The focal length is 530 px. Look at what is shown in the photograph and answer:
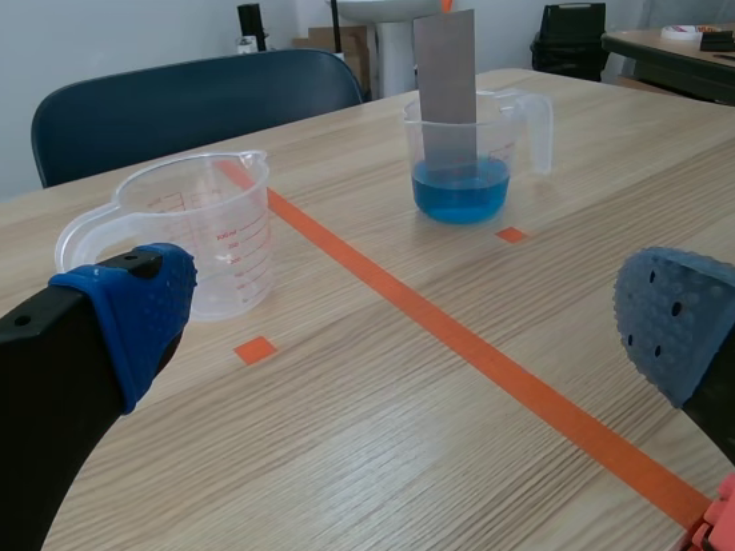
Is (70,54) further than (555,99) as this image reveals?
Yes

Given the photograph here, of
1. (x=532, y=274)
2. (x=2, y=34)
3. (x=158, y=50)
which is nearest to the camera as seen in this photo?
(x=532, y=274)

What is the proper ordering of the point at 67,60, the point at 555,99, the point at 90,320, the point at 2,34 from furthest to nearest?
the point at 67,60, the point at 2,34, the point at 555,99, the point at 90,320

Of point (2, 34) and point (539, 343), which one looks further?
point (2, 34)

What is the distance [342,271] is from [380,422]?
5.65 inches

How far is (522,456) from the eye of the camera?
0.784ft

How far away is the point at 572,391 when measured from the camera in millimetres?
270

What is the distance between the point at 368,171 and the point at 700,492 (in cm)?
39.7

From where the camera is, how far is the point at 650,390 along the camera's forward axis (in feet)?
0.881

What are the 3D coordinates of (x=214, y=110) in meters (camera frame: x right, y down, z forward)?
(-0.212, -0.228, 0.718)

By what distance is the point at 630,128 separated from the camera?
0.591 metres

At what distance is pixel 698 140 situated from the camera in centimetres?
55.0

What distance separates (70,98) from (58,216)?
0.230 metres

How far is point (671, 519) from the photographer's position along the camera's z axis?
210mm

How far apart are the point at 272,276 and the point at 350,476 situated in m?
0.174

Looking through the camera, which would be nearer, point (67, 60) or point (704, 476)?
point (704, 476)

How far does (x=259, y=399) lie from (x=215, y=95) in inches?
22.19

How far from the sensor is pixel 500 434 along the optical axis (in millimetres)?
251

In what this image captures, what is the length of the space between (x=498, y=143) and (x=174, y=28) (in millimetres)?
2010

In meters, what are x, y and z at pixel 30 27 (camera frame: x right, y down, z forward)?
(-1.039, -0.765, 1.574)

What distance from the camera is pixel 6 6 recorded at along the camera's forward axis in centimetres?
151.3

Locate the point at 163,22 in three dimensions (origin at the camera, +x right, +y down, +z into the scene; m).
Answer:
(-0.770, -0.957, 1.947)

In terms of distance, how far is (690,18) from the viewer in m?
1.567
